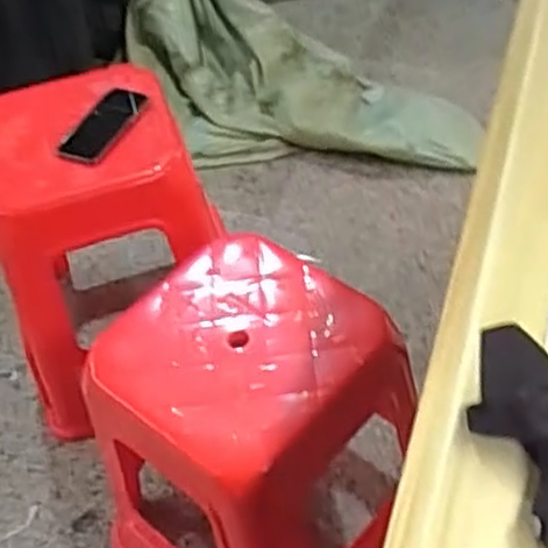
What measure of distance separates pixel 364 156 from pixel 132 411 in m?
1.102

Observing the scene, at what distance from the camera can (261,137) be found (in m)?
2.055

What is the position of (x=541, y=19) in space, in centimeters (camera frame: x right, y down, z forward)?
(32.5, -30.9, 102.7)

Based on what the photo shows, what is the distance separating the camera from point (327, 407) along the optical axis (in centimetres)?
99.3

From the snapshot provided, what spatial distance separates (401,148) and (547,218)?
3.752ft

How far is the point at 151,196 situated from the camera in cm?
129.1

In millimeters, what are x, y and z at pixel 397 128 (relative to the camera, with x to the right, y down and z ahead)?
(286, -336, 1971)

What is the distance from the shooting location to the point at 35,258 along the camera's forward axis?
1.314 meters

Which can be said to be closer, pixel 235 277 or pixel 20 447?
pixel 235 277

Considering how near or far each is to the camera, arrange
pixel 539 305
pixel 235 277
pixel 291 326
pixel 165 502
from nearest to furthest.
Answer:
pixel 539 305 → pixel 291 326 → pixel 235 277 → pixel 165 502

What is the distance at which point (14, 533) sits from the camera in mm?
1441

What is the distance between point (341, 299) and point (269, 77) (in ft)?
3.670

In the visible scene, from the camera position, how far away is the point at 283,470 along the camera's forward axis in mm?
1021

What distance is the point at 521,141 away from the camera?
2.964 feet

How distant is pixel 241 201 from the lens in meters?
1.889

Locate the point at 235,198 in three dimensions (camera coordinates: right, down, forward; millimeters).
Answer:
(-83, -166, 1891)

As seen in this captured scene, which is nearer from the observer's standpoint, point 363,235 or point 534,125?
point 534,125

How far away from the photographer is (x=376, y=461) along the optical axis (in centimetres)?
148.1

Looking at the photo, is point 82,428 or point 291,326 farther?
point 82,428

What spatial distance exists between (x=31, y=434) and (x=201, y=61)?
1036mm

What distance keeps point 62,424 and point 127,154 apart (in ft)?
1.765

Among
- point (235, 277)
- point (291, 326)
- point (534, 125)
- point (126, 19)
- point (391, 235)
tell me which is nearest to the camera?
point (534, 125)

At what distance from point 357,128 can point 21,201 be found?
926mm
